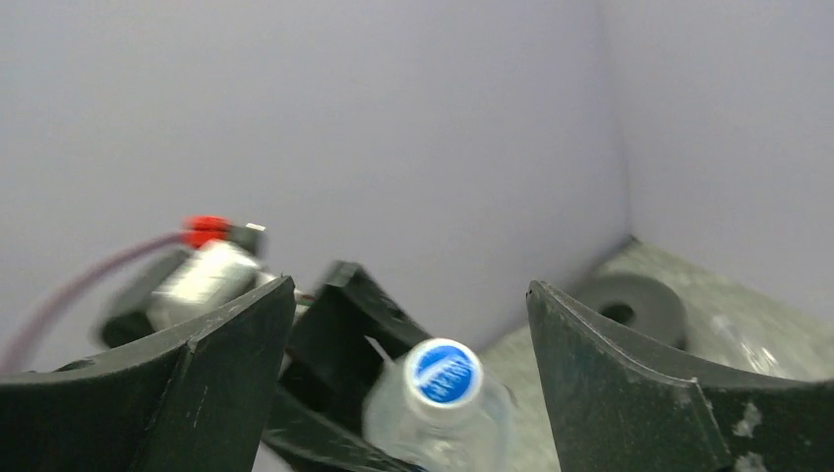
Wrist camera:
- the bottle cap grip opening (centimeters): 3.1
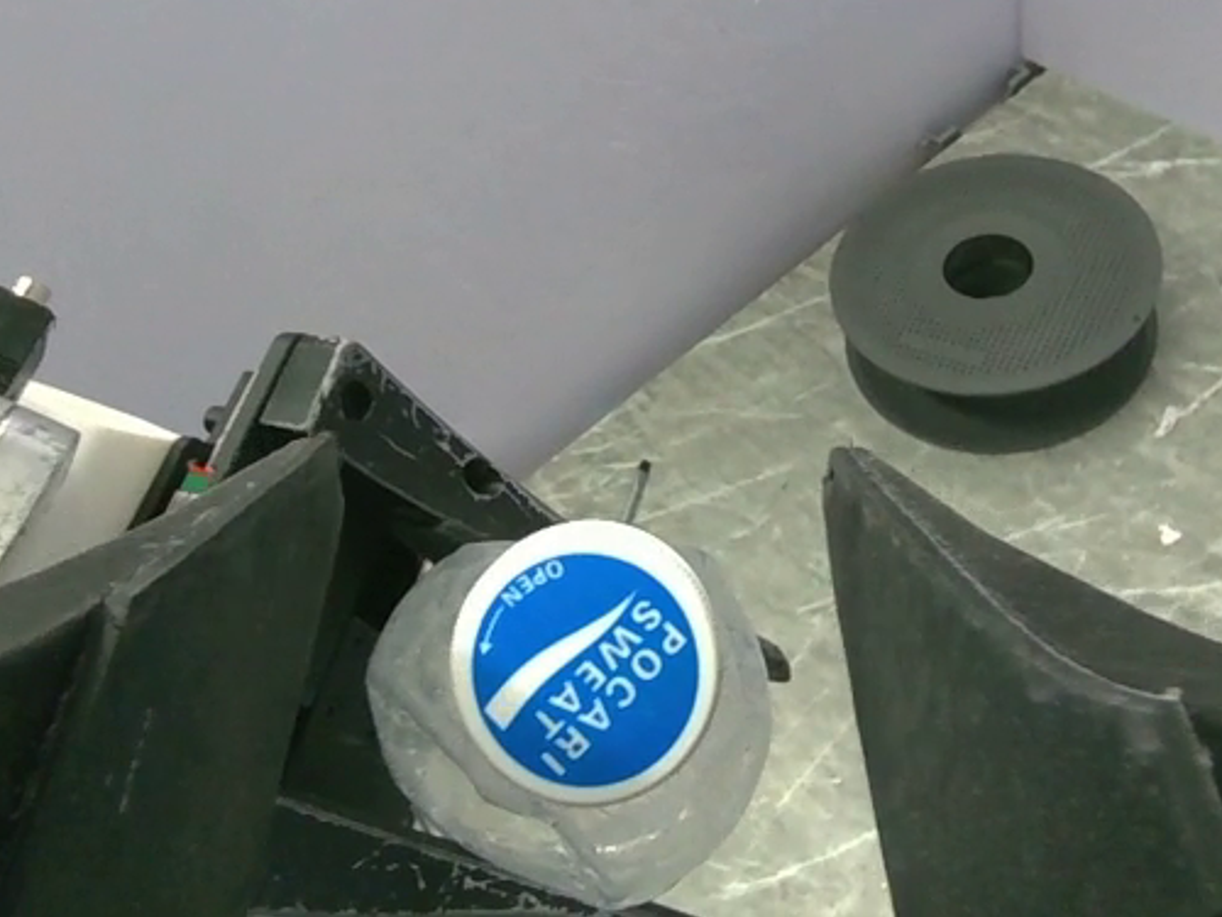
- the blue cap grip opening (centimeters): 3.0
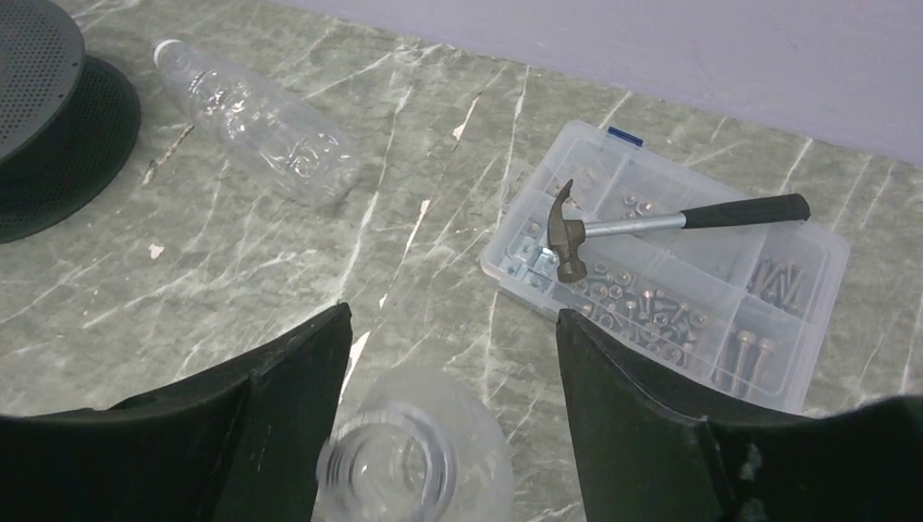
- the bottle seen at (273, 133) grip opening (centimeters): 6.4
